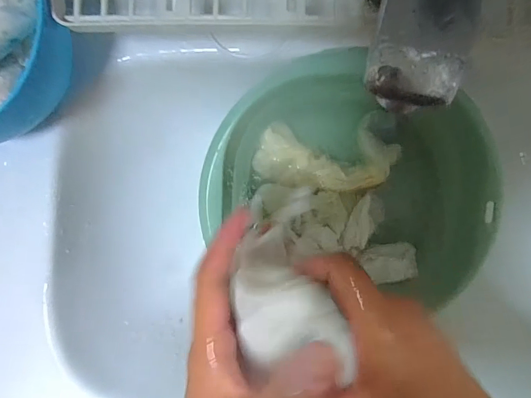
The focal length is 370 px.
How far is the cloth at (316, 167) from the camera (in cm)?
35.4
